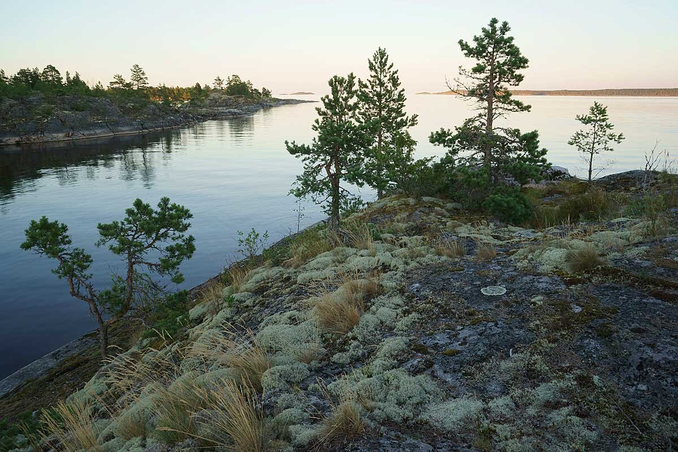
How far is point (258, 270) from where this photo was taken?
36.0 ft

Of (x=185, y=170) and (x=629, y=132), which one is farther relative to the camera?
(x=629, y=132)

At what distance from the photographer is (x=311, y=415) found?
390 cm

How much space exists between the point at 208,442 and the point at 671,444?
401cm

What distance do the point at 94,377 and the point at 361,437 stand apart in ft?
25.2

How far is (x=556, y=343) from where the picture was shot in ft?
13.8

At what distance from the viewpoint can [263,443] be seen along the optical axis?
3.51 m

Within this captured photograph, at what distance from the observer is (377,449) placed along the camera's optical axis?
3.29 metres

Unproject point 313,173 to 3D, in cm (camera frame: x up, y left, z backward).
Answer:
(180, 88, -1280)

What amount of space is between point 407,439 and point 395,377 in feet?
2.83

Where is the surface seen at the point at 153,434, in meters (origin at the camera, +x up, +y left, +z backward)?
(-2.34, 2.08, -4.19)

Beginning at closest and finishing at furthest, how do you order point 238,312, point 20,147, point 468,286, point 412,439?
point 412,439
point 468,286
point 238,312
point 20,147

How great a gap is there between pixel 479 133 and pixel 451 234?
773 centimetres

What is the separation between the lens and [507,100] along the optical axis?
15477 mm

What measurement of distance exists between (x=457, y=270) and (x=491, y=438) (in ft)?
12.8

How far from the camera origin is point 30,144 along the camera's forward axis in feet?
243

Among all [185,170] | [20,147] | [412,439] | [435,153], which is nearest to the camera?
[412,439]

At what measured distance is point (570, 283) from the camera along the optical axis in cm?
554

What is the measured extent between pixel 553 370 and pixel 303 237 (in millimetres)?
10624

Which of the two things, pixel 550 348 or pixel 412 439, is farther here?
pixel 550 348

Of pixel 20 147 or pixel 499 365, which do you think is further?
pixel 20 147

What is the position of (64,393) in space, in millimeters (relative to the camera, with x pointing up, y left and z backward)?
(-4239, 6955, -9414)

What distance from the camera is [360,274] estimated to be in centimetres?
750
